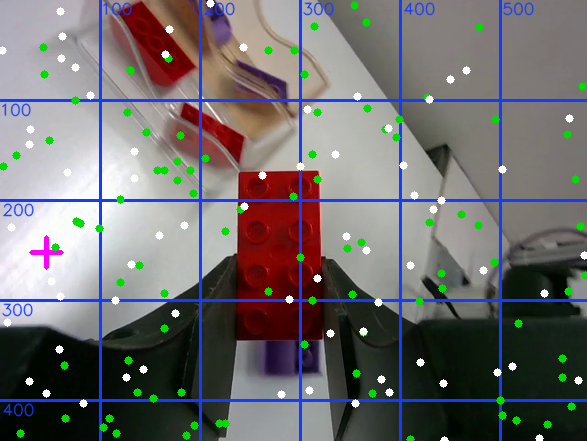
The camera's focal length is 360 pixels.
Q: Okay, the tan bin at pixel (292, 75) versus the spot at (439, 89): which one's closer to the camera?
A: tan bin at pixel (292, 75)
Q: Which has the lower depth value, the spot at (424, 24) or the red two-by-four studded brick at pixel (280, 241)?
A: red two-by-four studded brick at pixel (280, 241)
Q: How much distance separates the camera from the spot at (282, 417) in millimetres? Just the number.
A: 318
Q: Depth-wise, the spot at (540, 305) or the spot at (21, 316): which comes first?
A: spot at (21, 316)
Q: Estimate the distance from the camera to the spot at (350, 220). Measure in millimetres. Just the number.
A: 443
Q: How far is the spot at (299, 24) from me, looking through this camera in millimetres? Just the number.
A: 460
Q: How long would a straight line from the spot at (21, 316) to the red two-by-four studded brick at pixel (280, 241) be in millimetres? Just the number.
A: 186
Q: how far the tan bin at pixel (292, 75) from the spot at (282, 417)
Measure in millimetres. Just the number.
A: 332
